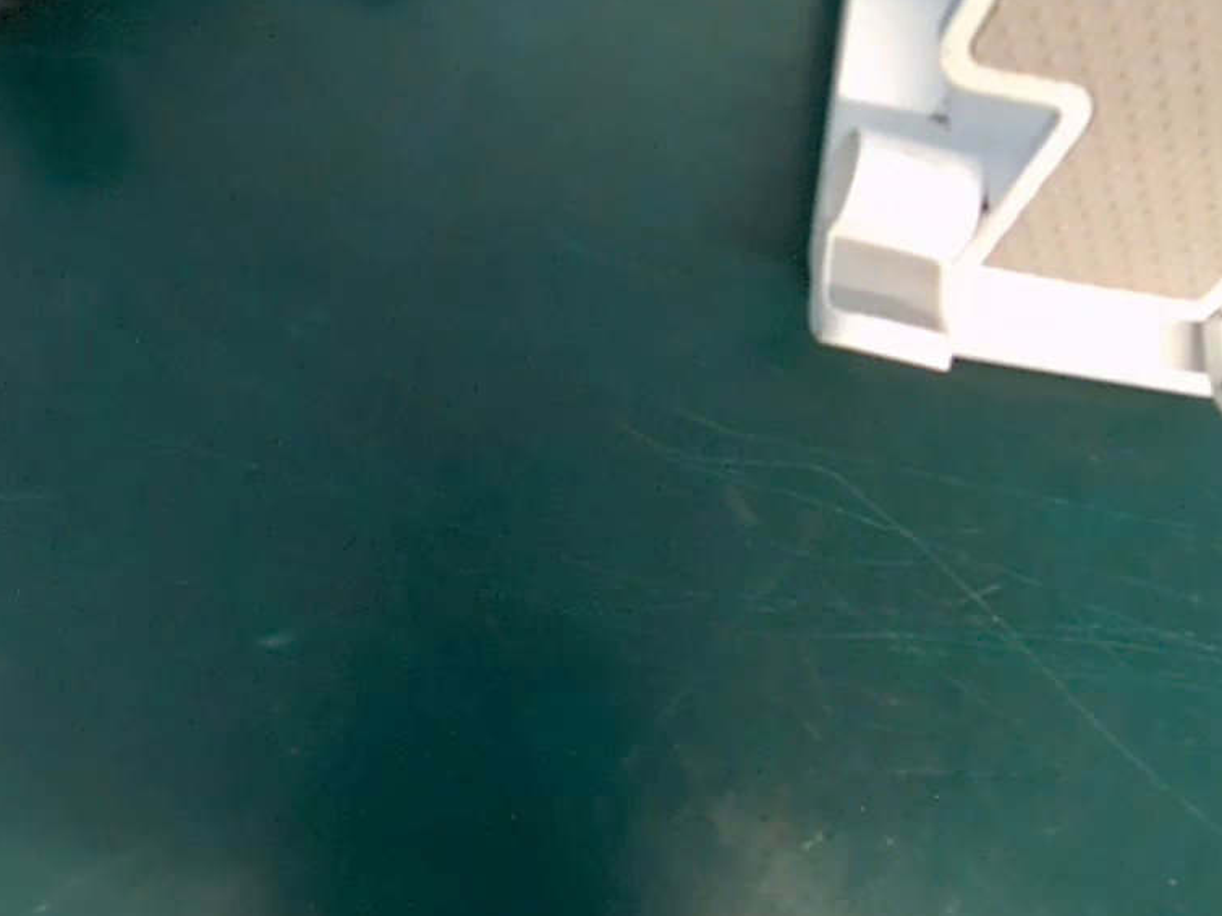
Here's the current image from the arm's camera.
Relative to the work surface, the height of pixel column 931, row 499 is 0 millimeters.
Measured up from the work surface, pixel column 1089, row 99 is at 43 millimeters.
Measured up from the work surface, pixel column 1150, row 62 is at 48 millimeters.
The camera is 147 millimeters above the work surface.
